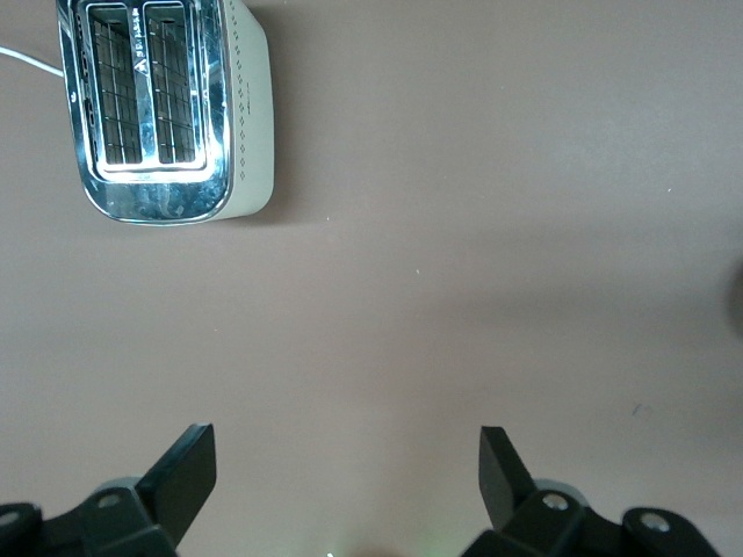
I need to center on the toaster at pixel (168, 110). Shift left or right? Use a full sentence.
Relative to the gripper, the toaster at pixel (168, 110) is on the left.
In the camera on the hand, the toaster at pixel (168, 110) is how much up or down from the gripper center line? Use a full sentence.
In the eye-in-hand camera, the up/down gap between the gripper's aim and the toaster at pixel (168, 110) is 20.7 cm up.
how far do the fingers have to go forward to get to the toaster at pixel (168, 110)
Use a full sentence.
To be level with the toaster at pixel (168, 110), the gripper must still advance 29.4 cm.
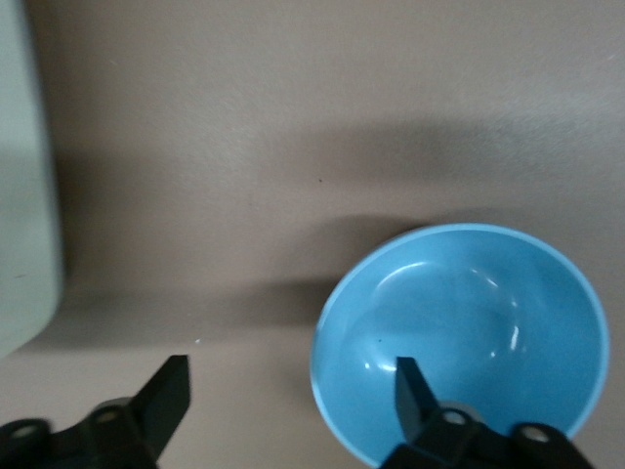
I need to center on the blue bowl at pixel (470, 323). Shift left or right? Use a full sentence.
Relative to the gripper, the blue bowl is on the right.
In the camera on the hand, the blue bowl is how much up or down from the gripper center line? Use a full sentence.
In the eye-in-hand camera, the up/down gap between the gripper's aim and the blue bowl is 1.0 cm up.
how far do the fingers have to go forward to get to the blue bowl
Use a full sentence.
To be level with the blue bowl, the gripper must still advance 5.0 cm.
